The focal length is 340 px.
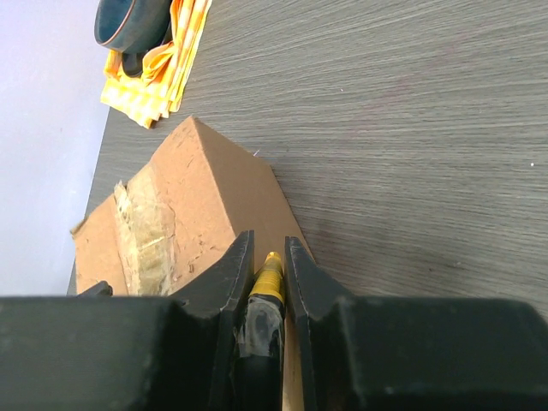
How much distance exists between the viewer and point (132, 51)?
50.5 cm

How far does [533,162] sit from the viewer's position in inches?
7.51

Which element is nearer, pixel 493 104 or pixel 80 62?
pixel 493 104

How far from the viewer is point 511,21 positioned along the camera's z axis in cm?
21.0

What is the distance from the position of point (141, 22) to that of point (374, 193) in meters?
0.41

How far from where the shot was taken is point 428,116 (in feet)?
0.77

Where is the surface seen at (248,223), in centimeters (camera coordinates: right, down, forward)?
(-1.7, 1.2, 21.7)

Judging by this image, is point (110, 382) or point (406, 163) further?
point (406, 163)

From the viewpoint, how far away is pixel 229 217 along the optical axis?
20.2 centimetres

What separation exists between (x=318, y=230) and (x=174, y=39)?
34.9 centimetres

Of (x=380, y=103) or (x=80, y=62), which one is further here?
(x=80, y=62)

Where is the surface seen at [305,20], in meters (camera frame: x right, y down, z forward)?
(0.030, -0.184, 0.332)

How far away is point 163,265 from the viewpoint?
0.738 ft

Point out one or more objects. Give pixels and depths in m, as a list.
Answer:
- box (206,189): 0.217 m

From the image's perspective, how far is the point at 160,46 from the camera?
0.46 meters

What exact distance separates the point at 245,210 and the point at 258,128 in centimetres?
15.3

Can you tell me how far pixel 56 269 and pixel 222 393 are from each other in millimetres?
740

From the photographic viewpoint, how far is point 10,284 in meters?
0.61
